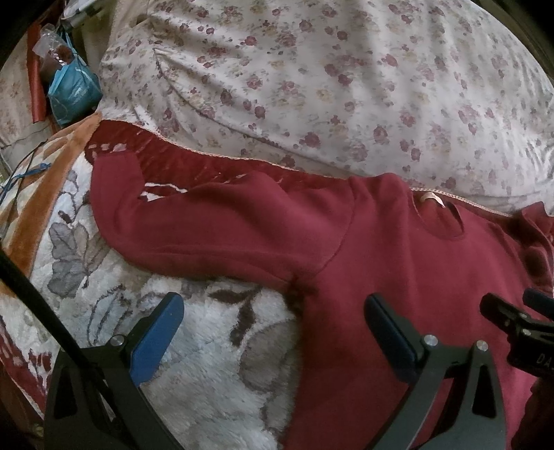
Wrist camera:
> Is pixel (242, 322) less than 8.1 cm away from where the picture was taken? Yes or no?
no
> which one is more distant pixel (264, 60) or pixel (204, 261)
pixel (264, 60)
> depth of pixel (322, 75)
about 27.0 cm
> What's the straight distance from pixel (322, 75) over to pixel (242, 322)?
about 35.8 cm
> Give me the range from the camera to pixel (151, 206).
about 25.0 cm
